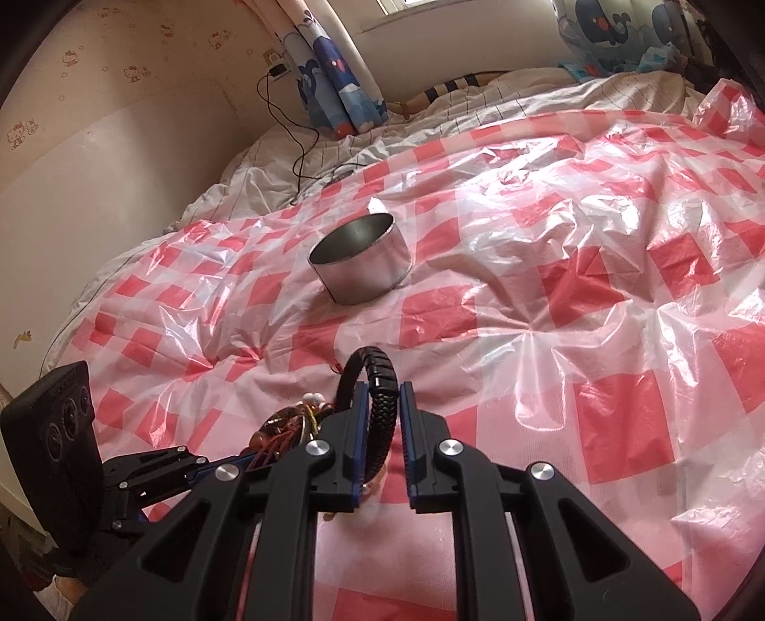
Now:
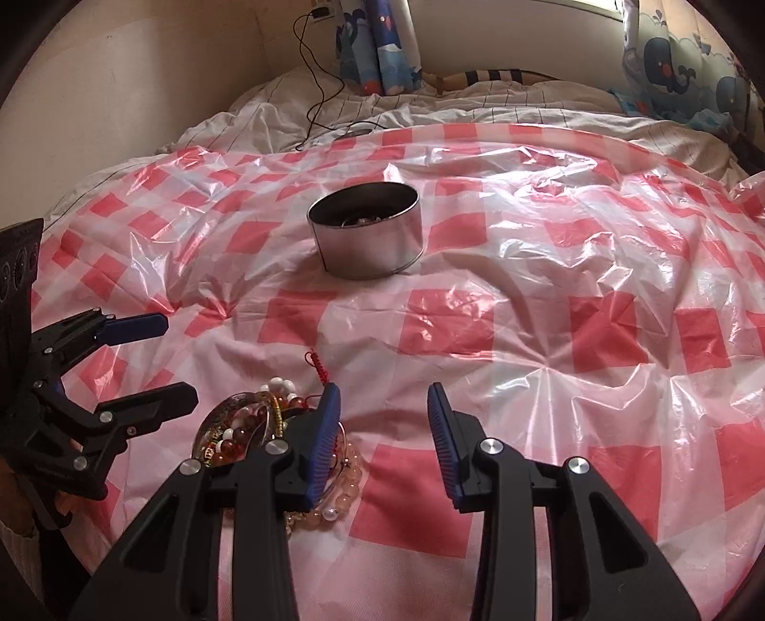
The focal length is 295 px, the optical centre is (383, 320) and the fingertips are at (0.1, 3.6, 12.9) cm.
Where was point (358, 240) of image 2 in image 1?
[354, 269]
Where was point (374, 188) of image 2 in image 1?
[359, 222]
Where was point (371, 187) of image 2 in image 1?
[357, 223]
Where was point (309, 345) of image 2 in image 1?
[330, 361]
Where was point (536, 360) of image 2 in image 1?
[520, 328]
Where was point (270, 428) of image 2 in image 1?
[307, 431]
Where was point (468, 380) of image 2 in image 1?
[460, 356]
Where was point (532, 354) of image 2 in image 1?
[515, 323]
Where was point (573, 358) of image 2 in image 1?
[551, 317]
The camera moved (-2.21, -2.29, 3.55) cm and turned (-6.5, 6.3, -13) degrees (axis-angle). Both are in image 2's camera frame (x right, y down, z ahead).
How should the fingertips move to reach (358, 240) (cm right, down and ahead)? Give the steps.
In image 1: (354, 269)
Lens distortion: small
Corrected for the turn = (354, 269) rotated by (6.5, -6.3, 13) degrees = (336, 224)
Disparity in x = 336 - 358 = -22 px
Pixels from centre = 336 - 383 = -47 px
Depth = (focal length * move right - pixels from centre * move ahead) / disparity = (295 * (-2.21) - (-47) * 3.55) / (-22) = (-651.95 - (-166.85)) / (-22) = -485.1 / (-22) = 22.1 cm
Right of the camera ≈ -1.9 cm
Down from the camera ≈ -6.2 cm
From the fingertips = (right, down, depth) - fingertips = (-1.9, -6.2, 22.1) - (0.1, 3.6, 12.9) = (-2.0, -9.8, 9.2) cm
Between the fingers? no
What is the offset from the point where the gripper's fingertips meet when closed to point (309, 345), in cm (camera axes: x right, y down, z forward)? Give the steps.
In image 1: (330, 361)
Lens distortion: small
Corrected for the turn = (330, 361) rotated by (6.5, -6.3, 13) degrees = (292, 311)
Disparity in y = 311 - 345 = -34 px
Pixels from centre = 311 - 320 = -9 px
Depth = (focal length * move down - pixels from centre * move ahead) / disparity = (295 * (-2.29) - (-9) * 3.55) / (-34) = (-675.55 - (-31.95)) / (-34) = -643.6 / (-34) = 18.9 cm
Right of the camera ≈ -4.9 cm
Down from the camera ≈ 1.6 cm
From the fingertips = (right, down, depth) - fingertips = (-4.9, 1.6, 18.9) - (0.1, 3.6, 12.9) = (-5.0, -2.0, 6.0) cm
Between the fingers? no
